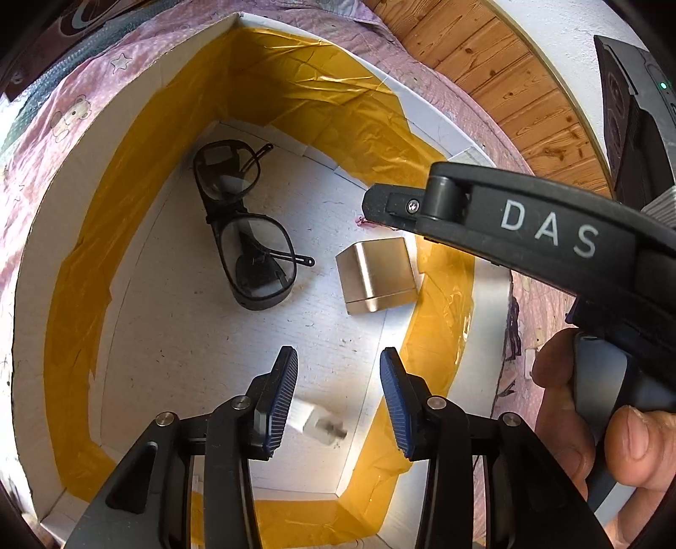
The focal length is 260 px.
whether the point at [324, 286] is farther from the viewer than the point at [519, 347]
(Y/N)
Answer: N
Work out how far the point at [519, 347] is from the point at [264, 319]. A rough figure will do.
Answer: 0.39m
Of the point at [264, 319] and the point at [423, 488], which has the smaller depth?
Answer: the point at [423, 488]
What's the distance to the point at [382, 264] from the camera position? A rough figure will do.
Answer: 0.19m
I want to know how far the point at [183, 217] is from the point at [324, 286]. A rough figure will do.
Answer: 0.13m
